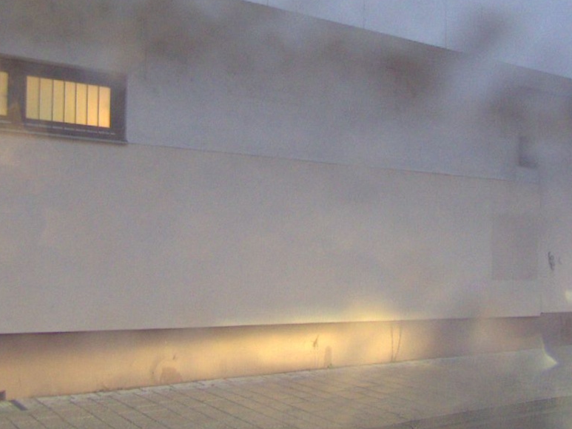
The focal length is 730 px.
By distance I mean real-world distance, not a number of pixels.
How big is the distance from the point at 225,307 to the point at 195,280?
0.47 m

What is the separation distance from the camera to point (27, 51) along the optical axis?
22.6 ft

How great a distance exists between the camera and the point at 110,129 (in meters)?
7.37

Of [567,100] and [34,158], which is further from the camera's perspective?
[567,100]

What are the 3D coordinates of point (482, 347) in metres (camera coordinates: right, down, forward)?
(2.71, 1.78, 10.24)

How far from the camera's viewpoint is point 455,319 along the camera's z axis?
33.1ft

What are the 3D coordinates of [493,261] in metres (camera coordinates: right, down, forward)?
(2.95, 0.66, 10.58)

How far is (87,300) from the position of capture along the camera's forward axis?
7.09 meters

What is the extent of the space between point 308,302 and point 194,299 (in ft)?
5.03

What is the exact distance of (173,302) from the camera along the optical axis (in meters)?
7.64

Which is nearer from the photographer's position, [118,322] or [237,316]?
[118,322]

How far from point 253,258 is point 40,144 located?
265 centimetres

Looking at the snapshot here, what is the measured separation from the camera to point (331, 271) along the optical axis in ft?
29.1

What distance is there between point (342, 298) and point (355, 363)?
0.77 meters

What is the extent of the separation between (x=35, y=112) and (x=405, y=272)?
16.6 feet

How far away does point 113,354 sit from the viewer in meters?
7.23

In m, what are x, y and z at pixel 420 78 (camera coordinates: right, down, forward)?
(1.77, -1.72, 9.87)

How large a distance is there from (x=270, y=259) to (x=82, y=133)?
2540 millimetres

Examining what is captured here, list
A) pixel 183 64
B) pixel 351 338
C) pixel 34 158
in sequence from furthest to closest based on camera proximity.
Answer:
pixel 351 338, pixel 183 64, pixel 34 158

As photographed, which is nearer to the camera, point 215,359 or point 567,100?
point 215,359

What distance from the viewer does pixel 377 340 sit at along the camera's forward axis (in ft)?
30.5

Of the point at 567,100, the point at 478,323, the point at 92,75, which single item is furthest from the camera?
the point at 567,100

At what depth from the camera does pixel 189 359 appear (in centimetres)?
771
